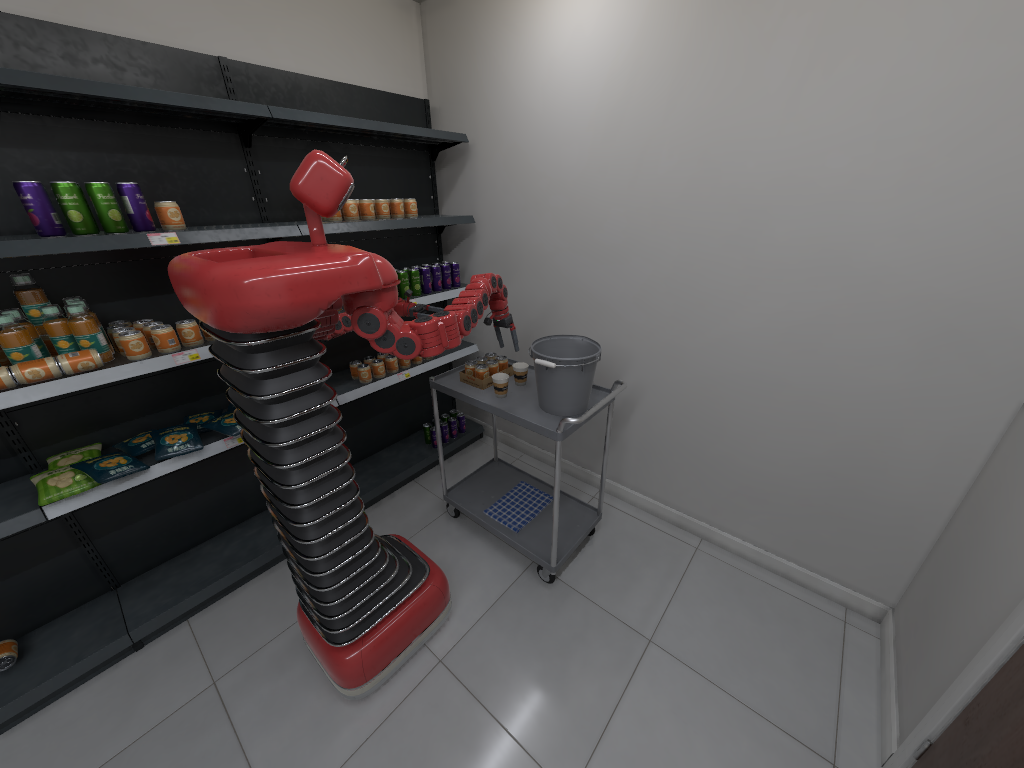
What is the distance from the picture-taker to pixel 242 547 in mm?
1898

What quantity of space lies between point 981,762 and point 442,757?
4.536ft

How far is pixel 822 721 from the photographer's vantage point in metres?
1.334

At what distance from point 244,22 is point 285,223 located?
30.87 inches

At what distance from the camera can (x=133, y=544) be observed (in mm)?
1714

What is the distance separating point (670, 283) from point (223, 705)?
7.905ft

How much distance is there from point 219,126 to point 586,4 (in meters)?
1.567

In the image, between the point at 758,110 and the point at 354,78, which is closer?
the point at 758,110

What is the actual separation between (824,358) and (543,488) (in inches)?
56.14

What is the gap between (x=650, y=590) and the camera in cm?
178.8

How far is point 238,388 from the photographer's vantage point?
37.93 inches

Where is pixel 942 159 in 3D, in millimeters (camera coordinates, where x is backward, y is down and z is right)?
(-1121, -651, 1247)

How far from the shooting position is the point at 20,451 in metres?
1.421

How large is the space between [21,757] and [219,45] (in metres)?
2.635

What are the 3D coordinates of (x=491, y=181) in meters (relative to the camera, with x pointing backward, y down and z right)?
(-2.169, -1.136, -0.115)

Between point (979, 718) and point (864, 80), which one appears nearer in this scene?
point (979, 718)

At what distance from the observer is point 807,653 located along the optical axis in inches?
60.32

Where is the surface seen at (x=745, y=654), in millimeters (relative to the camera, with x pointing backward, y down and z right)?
(-1532, 1072, 925)

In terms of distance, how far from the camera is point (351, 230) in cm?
173.2

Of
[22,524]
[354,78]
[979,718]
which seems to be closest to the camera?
[979,718]

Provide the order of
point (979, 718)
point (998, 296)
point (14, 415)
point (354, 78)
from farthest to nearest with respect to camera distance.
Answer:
point (354, 78), point (14, 415), point (998, 296), point (979, 718)

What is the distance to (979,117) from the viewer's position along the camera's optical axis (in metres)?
1.056

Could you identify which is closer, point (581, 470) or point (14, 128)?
point (14, 128)
